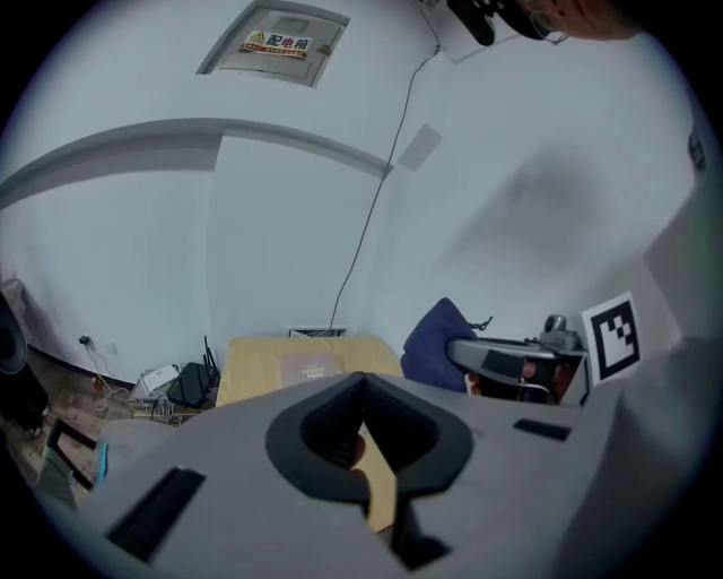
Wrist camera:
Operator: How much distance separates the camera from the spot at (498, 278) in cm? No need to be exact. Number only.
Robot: 37
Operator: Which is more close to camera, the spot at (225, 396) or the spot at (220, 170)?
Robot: spot at (225, 396)
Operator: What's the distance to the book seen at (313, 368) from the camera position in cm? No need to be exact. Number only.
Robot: 47
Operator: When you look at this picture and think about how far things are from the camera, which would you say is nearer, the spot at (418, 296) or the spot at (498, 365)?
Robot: spot at (498, 365)
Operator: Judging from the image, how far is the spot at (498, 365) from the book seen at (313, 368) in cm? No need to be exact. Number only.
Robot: 47
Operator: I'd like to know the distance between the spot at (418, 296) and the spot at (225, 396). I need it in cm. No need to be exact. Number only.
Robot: 67
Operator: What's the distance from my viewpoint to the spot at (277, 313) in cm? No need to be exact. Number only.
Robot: 71
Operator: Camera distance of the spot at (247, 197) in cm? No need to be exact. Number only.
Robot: 50
